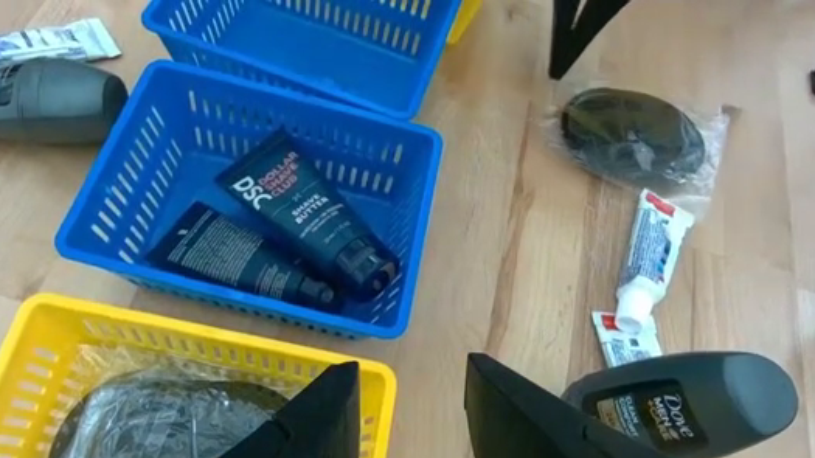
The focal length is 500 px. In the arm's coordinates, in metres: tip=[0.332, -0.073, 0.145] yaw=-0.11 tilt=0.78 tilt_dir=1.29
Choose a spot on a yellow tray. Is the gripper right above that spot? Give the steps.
Yellow tray: at (3, 390)
Going straight down, the gripper lands at: (334, 448)
Offset right in the image ~ -0.130 m
Offset up in the image ~ 0.014 m
Image right, in the arm's axes = (cos(yaw), sin(yaw)) = (cos(-0.11), sin(-0.11)) = (0.994, -0.110)
Image up, in the arm's axes = (-sin(yaw), cos(yaw)) = (0.110, 0.994)
Move = offset right * image right + offset up * image up = -0.130 * (0.994, -0.110) + 0.014 * (0.110, 0.994) = (-0.128, 0.028) m
New position = tip + move = (0.332, -0.073) + (-0.128, 0.028) = (0.204, -0.045) m
Distance to move = sqrt((-0.128)**2 + 0.028**2) = 0.131 m
Lined up (within 0.02 m)? 0.131 >= 0.02, so no
